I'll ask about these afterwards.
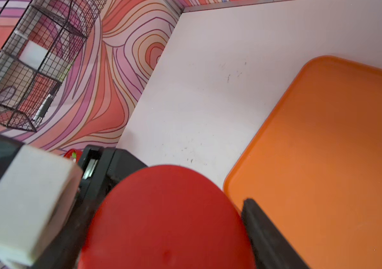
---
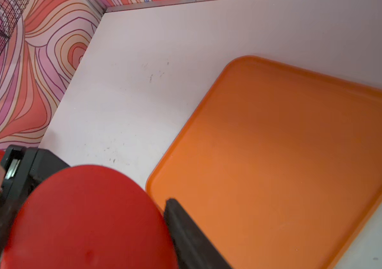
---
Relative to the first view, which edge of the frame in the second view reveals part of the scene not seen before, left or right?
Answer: right
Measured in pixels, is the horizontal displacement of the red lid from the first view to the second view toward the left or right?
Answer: left
